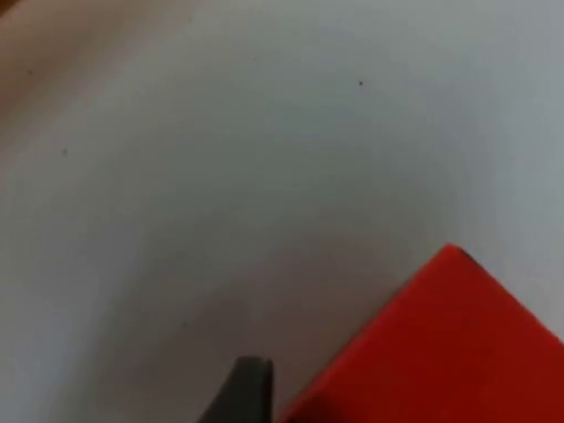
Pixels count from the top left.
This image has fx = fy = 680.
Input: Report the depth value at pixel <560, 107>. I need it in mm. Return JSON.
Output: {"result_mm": 200}
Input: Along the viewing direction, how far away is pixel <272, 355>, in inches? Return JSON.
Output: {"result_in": 7}
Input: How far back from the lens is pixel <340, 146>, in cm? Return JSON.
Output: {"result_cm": 19}
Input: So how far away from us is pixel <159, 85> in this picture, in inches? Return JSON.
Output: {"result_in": 8}
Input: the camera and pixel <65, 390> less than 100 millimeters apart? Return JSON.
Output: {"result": false}
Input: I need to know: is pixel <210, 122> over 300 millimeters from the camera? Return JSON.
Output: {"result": false}
